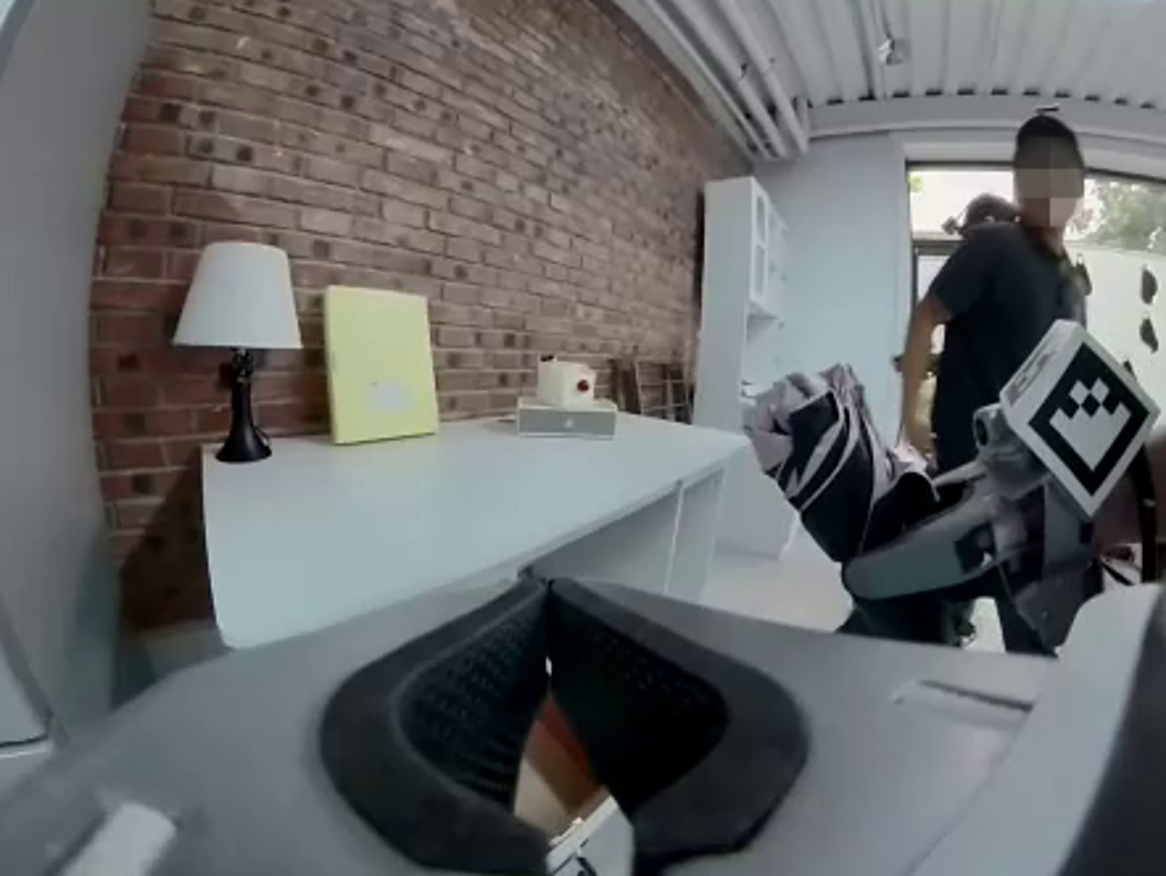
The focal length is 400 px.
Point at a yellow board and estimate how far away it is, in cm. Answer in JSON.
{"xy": [381, 362], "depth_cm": 81.0}
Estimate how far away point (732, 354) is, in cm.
189.6
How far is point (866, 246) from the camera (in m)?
2.243
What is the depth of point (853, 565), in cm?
18.5
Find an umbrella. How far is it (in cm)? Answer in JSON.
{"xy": [824, 460], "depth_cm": 20.2}
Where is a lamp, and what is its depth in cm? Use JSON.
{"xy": [241, 339], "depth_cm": 51.4}
